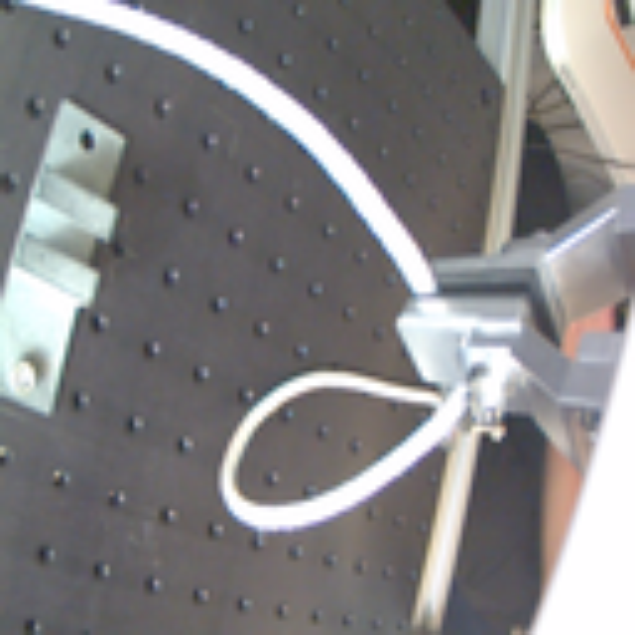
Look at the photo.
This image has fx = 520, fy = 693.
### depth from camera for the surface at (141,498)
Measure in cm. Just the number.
21.1

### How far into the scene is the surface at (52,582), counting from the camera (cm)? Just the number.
18.6

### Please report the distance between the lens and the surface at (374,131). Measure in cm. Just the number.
29.3

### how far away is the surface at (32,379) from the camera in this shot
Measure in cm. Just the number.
17.6

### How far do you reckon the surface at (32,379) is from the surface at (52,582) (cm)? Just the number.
6.5

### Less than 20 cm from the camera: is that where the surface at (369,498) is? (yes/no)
no

